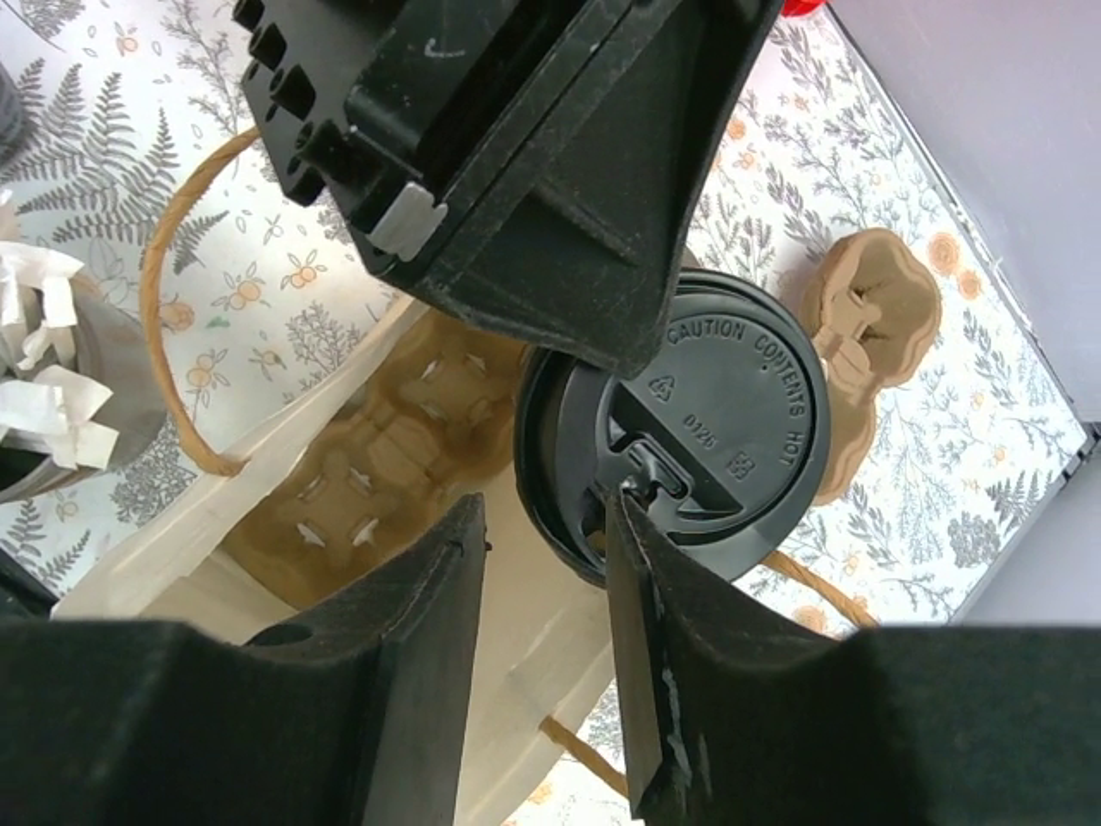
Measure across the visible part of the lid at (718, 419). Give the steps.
Real size ≈ 8.6 cm
Edge pixels: (536, 522), (820, 363)
Size in the image = √((820 − 536)² + (522 − 363)²) = 325 px
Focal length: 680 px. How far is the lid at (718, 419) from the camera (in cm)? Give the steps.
Distance = focal length × real size / size in the image = 680 × 8.6 / 325 = 18.0 cm
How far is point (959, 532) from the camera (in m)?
0.611
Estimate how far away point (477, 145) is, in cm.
8.8
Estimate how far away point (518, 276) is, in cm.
11.8
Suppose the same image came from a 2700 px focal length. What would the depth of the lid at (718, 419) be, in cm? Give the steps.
Distance = focal length × real size / size in the image = 2700 × 8.6 / 325 = 71.4 cm
